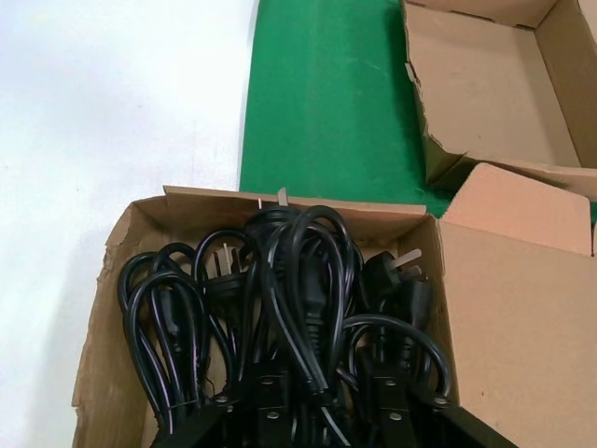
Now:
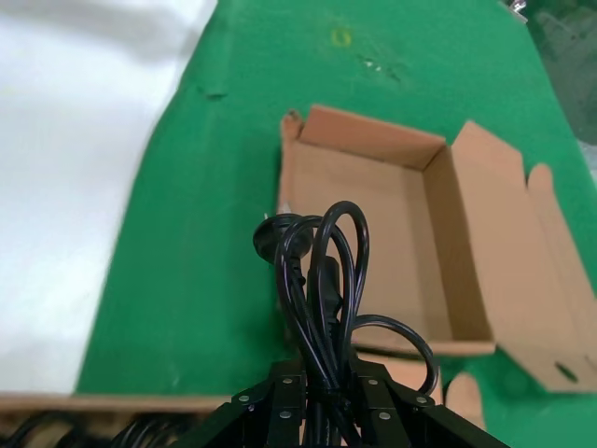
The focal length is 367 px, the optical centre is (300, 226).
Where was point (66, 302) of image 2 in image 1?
[214, 145]
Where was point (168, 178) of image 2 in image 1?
[285, 37]
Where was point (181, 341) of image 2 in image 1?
[325, 180]
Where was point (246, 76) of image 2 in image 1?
out of view
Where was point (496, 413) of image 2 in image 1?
out of view
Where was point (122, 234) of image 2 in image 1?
[253, 86]
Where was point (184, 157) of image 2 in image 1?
[296, 18]
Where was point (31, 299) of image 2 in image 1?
[183, 141]
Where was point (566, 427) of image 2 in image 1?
out of view
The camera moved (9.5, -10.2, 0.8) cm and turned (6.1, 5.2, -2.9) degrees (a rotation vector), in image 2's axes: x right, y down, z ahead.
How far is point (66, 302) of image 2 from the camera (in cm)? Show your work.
Same point in image 1: (214, 145)
Lens distortion: small
Corrected for the turn = (214, 145) rotated by (-6.1, -5.2, 2.9) degrees = (183, 179)
Parallax in y = 179 - 302 = -123 px
Pixels from centre = 179 - 226 = -47 px
Depth = (focal length * move down - pixels from centre * move ahead) / parallax = (367 * (-10.2) - (-47) * 0.8) / (-123) = (-3743.4 - (-37.6)) / (-123) = -3705.8 / (-123) = 30.1 cm
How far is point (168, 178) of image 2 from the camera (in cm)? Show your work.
Same point in image 1: (285, 37)
Lens distortion: small
Corrected for the turn = (285, 37) rotated by (-6.1, -5.2, 2.9) degrees = (261, 82)
Parallax in y = 82 - 178 = -96 px
Pixels from centre = 82 - 226 = -144 px
Depth = (focal length * move down - pixels from centre * move ahead) / parallax = (367 * (-10.2) - (-144) * 0.8) / (-96) = (-3743.4 - (-115.2)) / (-96) = -3628.2 / (-96) = 37.8 cm
